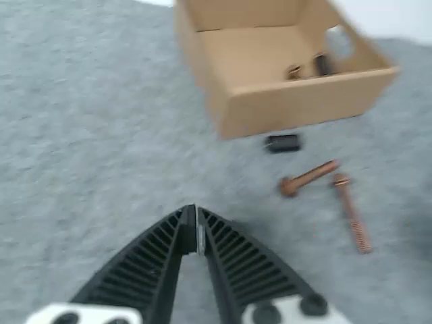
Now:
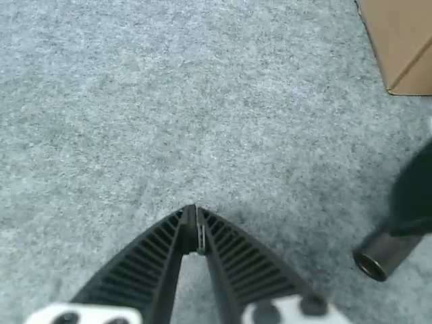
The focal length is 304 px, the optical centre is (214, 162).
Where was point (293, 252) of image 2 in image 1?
hidden
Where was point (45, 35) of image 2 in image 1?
out of view
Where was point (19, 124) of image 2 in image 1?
out of view
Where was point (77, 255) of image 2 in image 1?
[4, 311]
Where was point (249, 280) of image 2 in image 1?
on the gripper
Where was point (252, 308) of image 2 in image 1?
on the gripper
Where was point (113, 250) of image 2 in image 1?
[32, 300]
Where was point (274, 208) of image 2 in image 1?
hidden
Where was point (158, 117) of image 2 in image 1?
[53, 190]
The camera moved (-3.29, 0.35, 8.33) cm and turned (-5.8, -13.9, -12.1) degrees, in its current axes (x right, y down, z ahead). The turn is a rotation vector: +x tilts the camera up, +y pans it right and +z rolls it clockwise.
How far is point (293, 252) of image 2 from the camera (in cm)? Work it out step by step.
Match in image 1: hidden, so can't triangulate
Estimated depth ≈ 16.5 cm
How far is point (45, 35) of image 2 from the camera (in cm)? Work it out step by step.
Match in image 1: out of view, so can't triangulate
Estimated depth ≈ 22.7 cm
